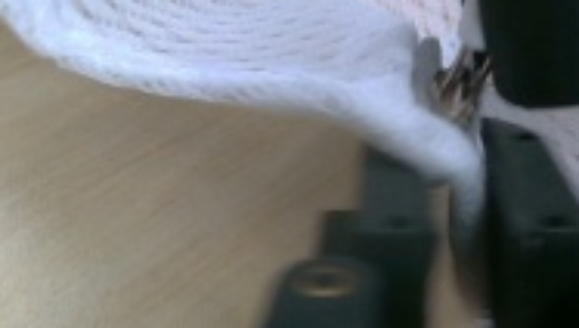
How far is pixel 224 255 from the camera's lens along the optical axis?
133 mm

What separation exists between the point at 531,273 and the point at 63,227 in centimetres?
8.3

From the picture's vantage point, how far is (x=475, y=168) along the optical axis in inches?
3.50

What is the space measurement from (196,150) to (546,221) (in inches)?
3.21

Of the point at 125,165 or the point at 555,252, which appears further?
the point at 125,165

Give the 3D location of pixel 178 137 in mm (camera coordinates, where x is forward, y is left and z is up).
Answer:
(137, 21, 5)

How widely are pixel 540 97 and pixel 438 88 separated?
20mm

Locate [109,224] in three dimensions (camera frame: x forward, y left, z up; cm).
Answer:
(12.6, 3.1, -1.1)

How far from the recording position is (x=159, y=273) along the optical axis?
0.127 meters

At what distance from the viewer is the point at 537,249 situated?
0.069 m

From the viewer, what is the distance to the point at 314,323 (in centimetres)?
6.5

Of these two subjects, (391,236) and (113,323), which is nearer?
(391,236)

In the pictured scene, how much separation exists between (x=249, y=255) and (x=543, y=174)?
0.069 m

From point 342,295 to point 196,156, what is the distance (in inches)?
2.94

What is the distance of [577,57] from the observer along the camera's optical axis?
0.233 feet

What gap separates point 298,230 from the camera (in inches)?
5.57

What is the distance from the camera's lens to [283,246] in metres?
0.139

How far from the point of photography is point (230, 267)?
5.22 inches

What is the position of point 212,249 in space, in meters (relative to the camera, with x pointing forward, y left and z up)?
(0.132, 0.014, -0.016)

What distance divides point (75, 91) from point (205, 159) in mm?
27

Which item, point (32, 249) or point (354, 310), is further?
point (32, 249)
